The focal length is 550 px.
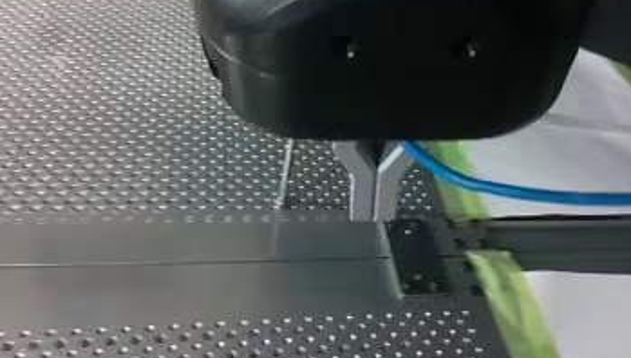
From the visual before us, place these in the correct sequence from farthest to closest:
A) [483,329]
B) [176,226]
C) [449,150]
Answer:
[449,150] > [176,226] > [483,329]

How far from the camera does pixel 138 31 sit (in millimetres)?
806

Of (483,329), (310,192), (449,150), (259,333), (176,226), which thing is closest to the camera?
(259,333)

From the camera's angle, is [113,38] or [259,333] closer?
[259,333]

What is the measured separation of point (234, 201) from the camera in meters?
0.60

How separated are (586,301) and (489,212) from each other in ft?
0.47

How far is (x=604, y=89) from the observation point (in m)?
0.90

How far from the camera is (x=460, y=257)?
59.4 cm

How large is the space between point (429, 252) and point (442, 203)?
82 mm

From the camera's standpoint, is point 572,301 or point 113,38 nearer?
point 572,301

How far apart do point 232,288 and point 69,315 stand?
0.14 m

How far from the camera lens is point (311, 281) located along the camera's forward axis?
1.792 ft

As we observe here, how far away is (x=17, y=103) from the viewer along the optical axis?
2.175 feet

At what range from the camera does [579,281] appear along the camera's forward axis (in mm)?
588

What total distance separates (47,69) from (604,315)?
28.24 inches

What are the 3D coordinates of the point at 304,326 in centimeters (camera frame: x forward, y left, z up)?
(51.0, 1.0, -13.7)

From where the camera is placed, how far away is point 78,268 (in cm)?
51.9

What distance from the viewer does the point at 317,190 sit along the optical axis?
63.3 cm

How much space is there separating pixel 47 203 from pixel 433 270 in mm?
401

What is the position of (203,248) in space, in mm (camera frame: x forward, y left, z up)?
(554, 112, -70)

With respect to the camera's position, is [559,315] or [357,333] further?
[559,315]

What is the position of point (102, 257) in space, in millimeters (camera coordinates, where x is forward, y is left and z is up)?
(531, 203, -75)

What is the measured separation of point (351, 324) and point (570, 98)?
0.57 meters
